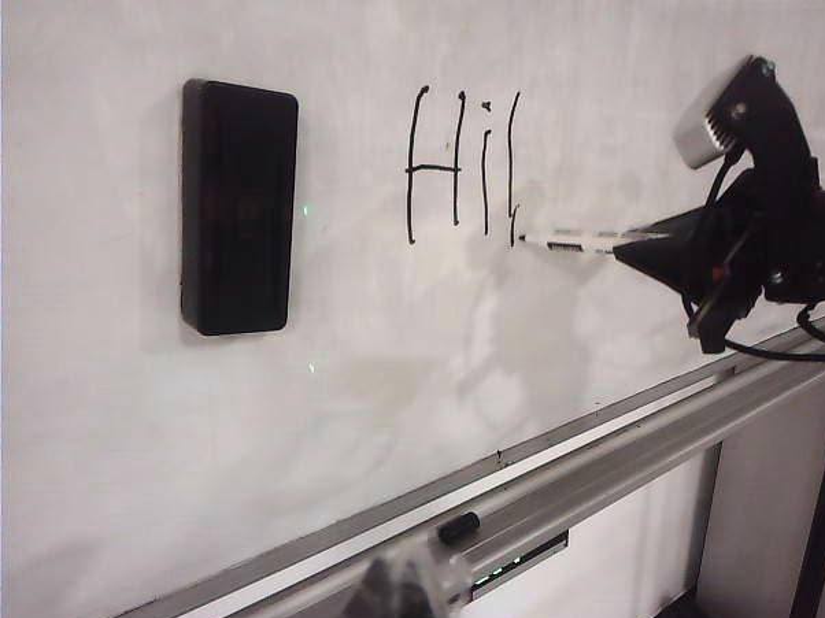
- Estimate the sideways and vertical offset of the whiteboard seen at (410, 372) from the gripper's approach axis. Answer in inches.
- Move the gripper 0.9 in left and 6.5 in down.
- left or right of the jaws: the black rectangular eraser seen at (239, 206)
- Left, as far as I can tell.
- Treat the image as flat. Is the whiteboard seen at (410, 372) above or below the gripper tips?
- The whiteboard seen at (410, 372) appears above the gripper tips in the image.
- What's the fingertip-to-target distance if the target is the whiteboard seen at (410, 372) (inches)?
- Roughly 14.1 in.
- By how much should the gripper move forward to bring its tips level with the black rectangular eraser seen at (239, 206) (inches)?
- Still 9.5 in.
